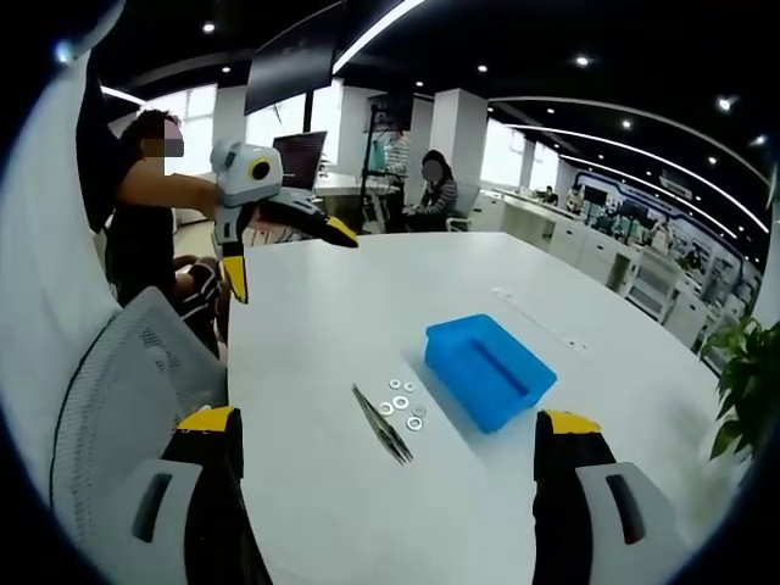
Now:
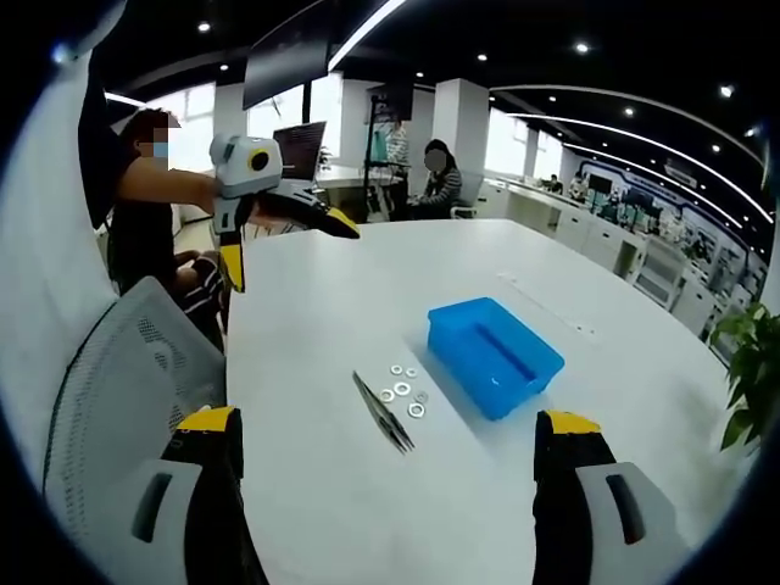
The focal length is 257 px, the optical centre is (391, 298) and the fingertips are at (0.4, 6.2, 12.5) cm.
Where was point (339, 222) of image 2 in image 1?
[339, 232]
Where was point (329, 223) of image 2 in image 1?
[329, 233]
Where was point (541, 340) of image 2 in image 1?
[535, 357]
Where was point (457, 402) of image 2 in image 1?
[454, 416]
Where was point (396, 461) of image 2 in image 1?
[395, 471]
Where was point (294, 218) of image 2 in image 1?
[294, 226]
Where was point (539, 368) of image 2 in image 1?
[532, 384]
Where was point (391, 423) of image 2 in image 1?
[391, 435]
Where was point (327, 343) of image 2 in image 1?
[326, 356]
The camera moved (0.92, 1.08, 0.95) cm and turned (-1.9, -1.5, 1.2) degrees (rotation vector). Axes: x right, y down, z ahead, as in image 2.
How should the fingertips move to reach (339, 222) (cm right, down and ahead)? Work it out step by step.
Match in image 1: (339, 232)
Lens distortion: too large to triangulate
Estimated depth ≈ 28.8 cm
Right of the camera ≈ -6.1 cm
Down from the camera ≈ -8.9 cm
Offset = (right, down, depth) - fingertips = (-6.1, -8.9, 28.8) - (0.4, 6.2, 12.5) = (-6.5, -15.1, 16.3) cm
Between the fingers? no
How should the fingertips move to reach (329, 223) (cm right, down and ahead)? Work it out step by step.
Match in image 1: (329, 233)
Lens distortion: small
With the camera's turn undone = (329, 233) rotated by (1.9, 1.5, -1.2) degrees = (334, 226)
Shift in x = 334 - 329 = 5 px, too small to triangulate
Estimated depth ≈ 28.8 cm
Right of the camera ≈ -7.3 cm
Down from the camera ≈ -8.8 cm
Offset = (right, down, depth) - fingertips = (-7.3, -8.8, 28.8) - (0.4, 6.2, 12.5) = (-7.7, -15.0, 16.3) cm
Between the fingers? no
